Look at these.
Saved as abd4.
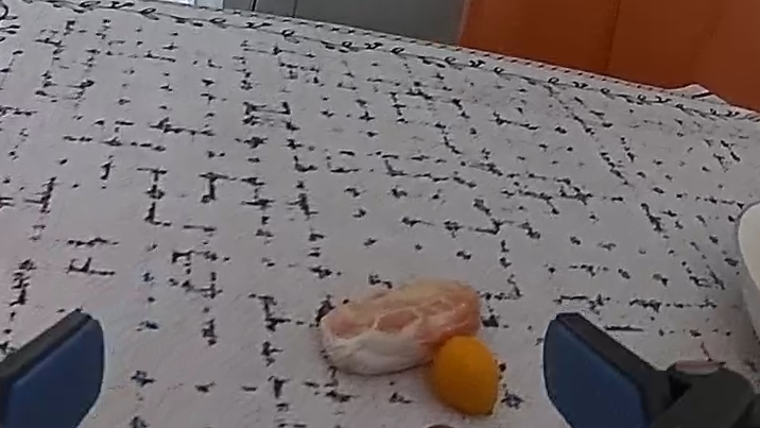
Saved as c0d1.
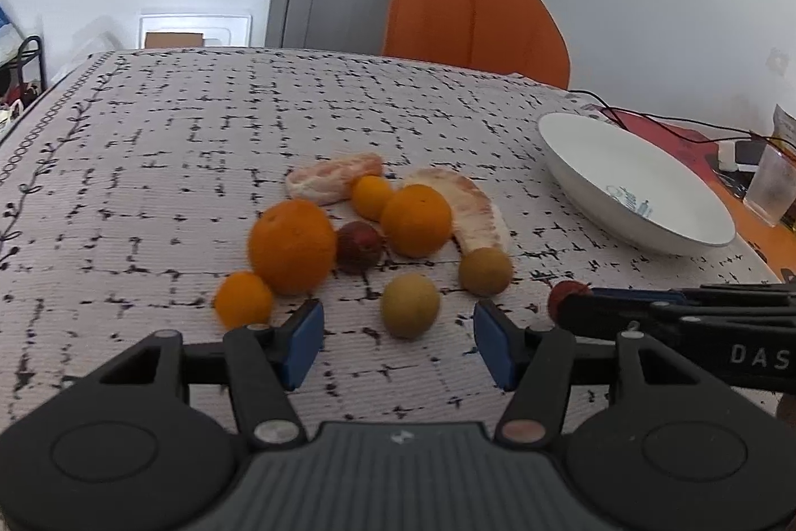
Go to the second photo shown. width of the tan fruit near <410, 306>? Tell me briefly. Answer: About 1.0in.
